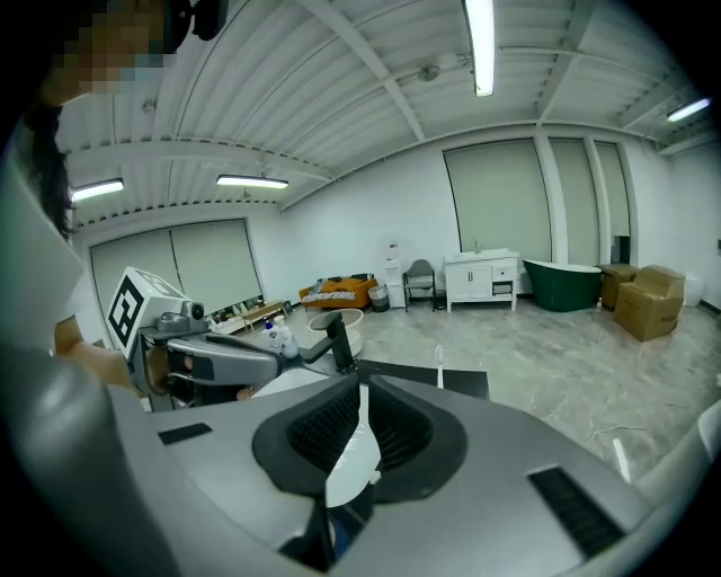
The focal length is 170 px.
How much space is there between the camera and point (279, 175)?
278.6 centimetres

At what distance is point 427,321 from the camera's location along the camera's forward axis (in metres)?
2.392

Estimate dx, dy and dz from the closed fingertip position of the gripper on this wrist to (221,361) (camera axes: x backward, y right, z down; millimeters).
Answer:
(0, -107, 1)

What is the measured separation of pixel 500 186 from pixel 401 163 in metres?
1.753

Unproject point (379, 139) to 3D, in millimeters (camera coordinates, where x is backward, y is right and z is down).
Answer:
(-2293, 245, -2609)

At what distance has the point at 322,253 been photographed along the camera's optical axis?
4.076 meters

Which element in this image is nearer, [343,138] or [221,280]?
[343,138]

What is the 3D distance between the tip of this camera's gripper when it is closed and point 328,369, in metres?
0.487

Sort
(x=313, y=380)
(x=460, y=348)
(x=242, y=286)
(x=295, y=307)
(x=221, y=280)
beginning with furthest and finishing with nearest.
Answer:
(x=295, y=307)
(x=242, y=286)
(x=221, y=280)
(x=460, y=348)
(x=313, y=380)

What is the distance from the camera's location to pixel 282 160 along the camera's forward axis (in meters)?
2.206

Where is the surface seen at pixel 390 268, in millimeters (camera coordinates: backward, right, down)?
(-2986, 459, -437)

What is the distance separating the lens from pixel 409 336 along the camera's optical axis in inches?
83.19

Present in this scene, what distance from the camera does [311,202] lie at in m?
3.801

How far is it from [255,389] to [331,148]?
3375 mm

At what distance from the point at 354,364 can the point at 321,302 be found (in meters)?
3.239

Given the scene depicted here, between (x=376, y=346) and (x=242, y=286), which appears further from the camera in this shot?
(x=242, y=286)

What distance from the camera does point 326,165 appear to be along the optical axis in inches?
113.55

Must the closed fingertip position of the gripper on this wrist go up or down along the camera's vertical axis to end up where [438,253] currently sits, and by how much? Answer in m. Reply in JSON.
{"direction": "up", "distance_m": 0.763}

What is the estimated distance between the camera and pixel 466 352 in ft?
5.075

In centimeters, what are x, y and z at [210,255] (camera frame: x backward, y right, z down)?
(-298.4, -344.6, -85.2)

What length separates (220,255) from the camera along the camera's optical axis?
10.424 ft

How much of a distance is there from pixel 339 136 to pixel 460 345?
3.356m

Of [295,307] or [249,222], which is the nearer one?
[249,222]

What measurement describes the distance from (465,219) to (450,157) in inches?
44.53

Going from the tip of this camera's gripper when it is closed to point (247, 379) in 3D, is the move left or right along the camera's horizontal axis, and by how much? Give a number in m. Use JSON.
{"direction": "left", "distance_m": 0.092}

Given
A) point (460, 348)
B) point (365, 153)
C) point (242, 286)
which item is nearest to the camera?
point (460, 348)

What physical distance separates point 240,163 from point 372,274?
316.9 centimetres
